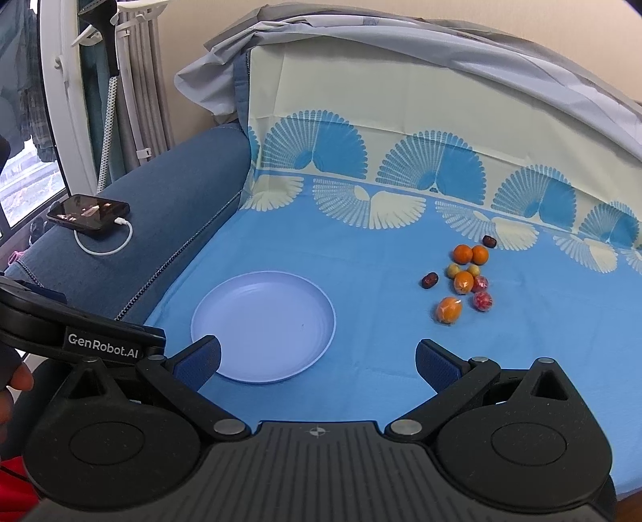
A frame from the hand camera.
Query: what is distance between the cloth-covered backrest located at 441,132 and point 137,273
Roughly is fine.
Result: 69 cm.
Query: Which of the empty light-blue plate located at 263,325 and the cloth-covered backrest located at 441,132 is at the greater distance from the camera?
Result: The cloth-covered backrest.
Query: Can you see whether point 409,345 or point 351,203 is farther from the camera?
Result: Point 351,203.
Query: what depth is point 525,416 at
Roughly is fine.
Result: 5 cm.
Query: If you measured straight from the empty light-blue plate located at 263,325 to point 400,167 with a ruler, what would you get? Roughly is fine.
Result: 50 cm.
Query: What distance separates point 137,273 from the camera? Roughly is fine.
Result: 40 cm.
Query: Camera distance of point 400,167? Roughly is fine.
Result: 68 cm.
